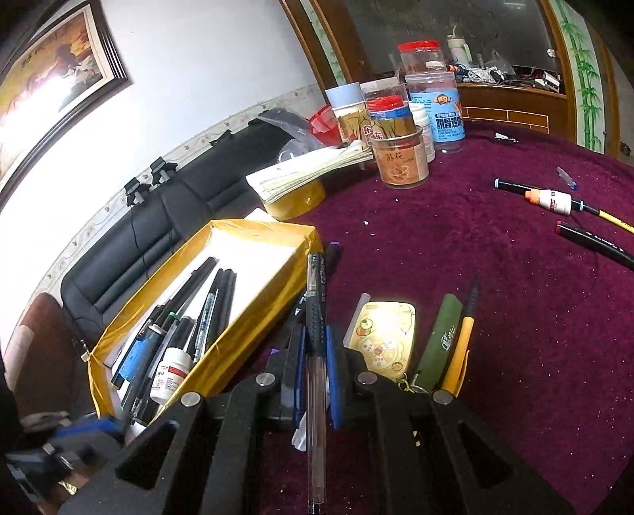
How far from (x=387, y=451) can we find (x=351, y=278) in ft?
0.665

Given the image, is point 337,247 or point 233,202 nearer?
point 337,247

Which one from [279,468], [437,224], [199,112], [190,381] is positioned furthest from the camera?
[199,112]

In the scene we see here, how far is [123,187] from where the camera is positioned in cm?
99.4

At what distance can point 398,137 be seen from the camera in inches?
11.25

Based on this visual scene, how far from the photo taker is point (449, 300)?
165 mm

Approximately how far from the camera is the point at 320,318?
12.1 cm

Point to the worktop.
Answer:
[495,297]

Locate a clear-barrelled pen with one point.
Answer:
(315, 336)

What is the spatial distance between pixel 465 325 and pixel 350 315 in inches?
3.92

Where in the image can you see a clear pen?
[315, 376]

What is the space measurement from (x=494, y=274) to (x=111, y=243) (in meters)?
1.386

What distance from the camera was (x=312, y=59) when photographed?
1.182 metres

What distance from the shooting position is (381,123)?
0.284m

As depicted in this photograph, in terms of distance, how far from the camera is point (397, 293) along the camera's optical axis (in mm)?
211

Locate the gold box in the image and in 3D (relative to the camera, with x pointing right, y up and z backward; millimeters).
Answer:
(254, 229), at (-86, 52, -330)

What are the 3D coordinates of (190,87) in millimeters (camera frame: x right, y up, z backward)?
(-764, 1090, -1031)

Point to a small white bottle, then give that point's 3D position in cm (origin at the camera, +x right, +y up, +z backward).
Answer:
[169, 374], at (-13.2, -9.8, -17.6)

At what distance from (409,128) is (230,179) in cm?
109.6

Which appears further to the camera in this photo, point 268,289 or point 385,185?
point 385,185

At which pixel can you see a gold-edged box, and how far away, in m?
(254, 313), 0.204 m

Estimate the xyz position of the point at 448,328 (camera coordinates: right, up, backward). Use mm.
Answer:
(96, -45, -154)

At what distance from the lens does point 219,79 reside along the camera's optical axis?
44.07 inches
